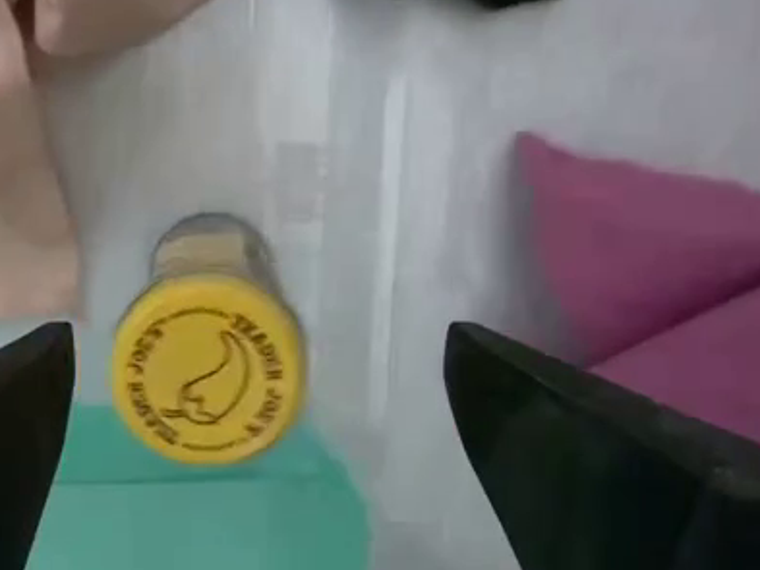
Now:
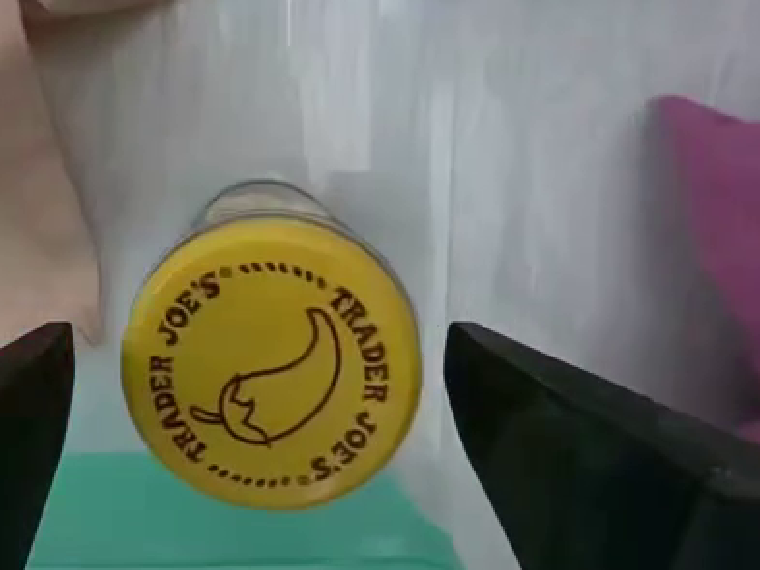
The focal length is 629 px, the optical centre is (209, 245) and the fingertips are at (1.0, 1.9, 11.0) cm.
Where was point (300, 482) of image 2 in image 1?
[241, 442]
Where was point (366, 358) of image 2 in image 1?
[263, 354]
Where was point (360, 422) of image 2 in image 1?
[270, 395]
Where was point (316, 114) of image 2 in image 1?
[262, 151]
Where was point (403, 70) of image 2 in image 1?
[329, 111]
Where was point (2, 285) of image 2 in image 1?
[1, 269]
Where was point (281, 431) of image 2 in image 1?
[222, 412]
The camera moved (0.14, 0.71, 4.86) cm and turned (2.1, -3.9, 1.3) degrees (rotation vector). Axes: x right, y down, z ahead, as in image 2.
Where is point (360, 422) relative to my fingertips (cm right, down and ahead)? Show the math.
Same point in image 1: (270, 395)
Lens distortion: small
Corrected for the turn = (270, 395) rotated by (-2.1, 3.9, -1.3) degrees = (318, 419)
Parallax in x = 318 - 360 = -42 px
Pixels from centre = 318 - 209 = 109 px
Depth = (focal length * move right - pixels from centre * move ahead) / parallax = (629 * 0.14 - 109 * 4.86) / (-42) = (88.06 - 529.74) / (-42) = -441.68 / (-42) = 10.5 cm
Right of the camera = (x - centre x) * depth / focal length = (360 - 209) * 10.5 / 629 = 2.5 cm
Down from the camera = (y - centre y) * depth / focal length = (422 - 245) * 10.5 / 629 = 3.0 cm
From the fingertips = (right, down, depth) - fingertips = (2.5, 3.0, 10.5) - (1.0, 1.9, 11.0) = (1.5, 1.1, -0.5) cm
Is that point where the fingertips would close? yes
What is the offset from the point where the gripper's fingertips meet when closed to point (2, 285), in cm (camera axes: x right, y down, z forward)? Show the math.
Same point in image 1: (1, 269)
Lens distortion: small
Corrected for the turn = (1, 269) rotated by (-2.1, 3.9, -1.3) degrees = (48, 296)
Parallax in x = 48 - 2 = 46 px
Pixels from centre = 48 - 209 = -161 px
Depth = (focal length * move right - pixels from centre * move ahead) / parallax = (629 * 0.14 - (-161) * 4.86) / 46 = (88.06 - (-782.46)) / 46 = 870.52 / 46 = 18.9 cm
Right of the camera = (x - centre x) * depth / focal length = (2 - 209) * 18.9 / 629 = -6.2 cm
Down from the camera = (y - centre y) * depth / focal length = (285 - 245) * 18.9 / 629 = 1.2 cm
From the fingertips = (right, down, depth) - fingertips = (-6.2, 1.2, 18.9) - (1.0, 1.9, 11.0) = (-7.2, -0.7, 7.9) cm
Is that point where the fingertips would close? no
